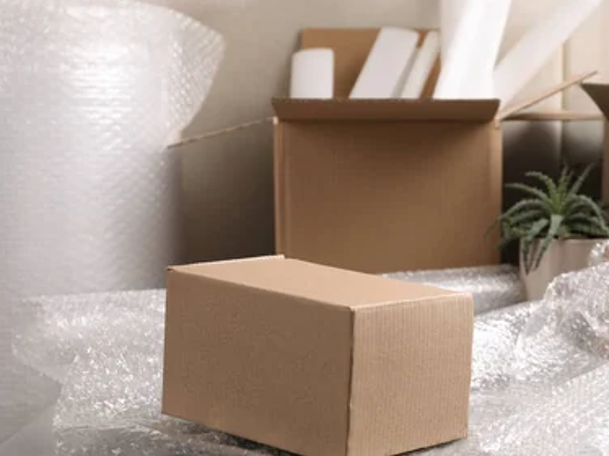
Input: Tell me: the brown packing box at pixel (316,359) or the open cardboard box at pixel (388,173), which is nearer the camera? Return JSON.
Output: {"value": "brown packing box"}
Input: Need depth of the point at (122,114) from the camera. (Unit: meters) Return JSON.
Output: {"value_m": 2.06}
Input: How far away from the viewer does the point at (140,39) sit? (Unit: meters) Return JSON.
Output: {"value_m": 2.07}
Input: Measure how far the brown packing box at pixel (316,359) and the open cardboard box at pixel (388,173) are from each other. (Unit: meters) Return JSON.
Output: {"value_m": 0.81}
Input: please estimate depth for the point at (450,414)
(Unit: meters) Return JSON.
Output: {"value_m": 1.29}
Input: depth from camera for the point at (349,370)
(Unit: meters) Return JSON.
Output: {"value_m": 1.21}
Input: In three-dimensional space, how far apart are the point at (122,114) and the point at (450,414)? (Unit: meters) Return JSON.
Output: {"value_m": 0.90}
